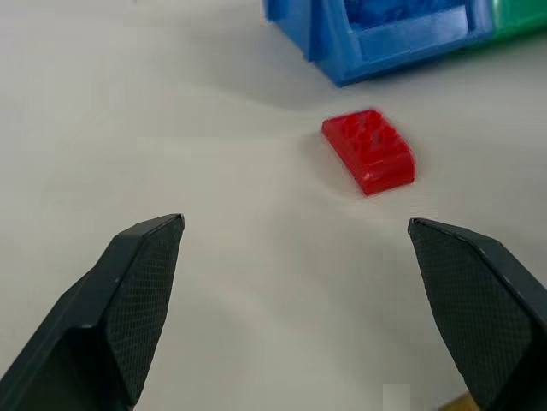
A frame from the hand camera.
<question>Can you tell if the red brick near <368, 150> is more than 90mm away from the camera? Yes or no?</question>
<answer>Yes.</answer>
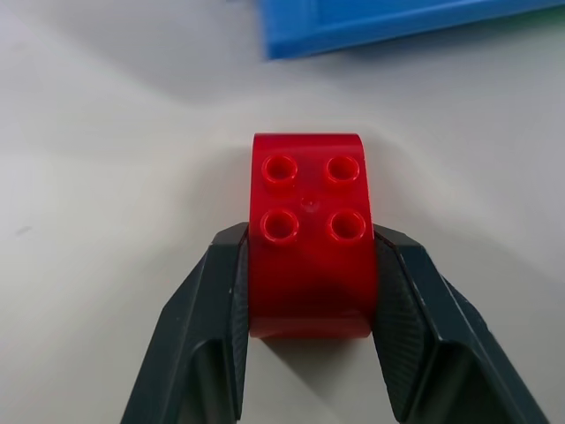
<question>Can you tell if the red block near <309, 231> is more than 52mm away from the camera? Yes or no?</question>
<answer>Yes.</answer>
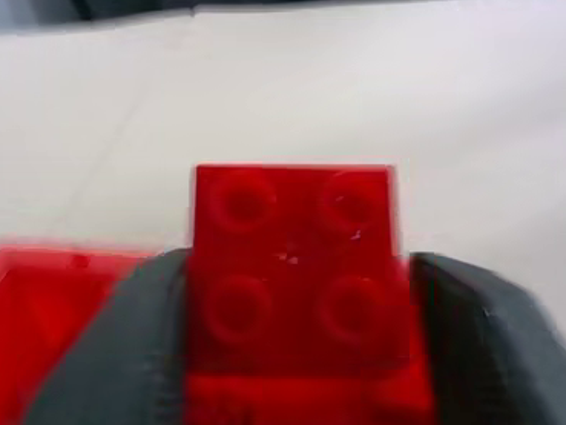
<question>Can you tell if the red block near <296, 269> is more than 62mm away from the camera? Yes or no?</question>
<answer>Yes.</answer>
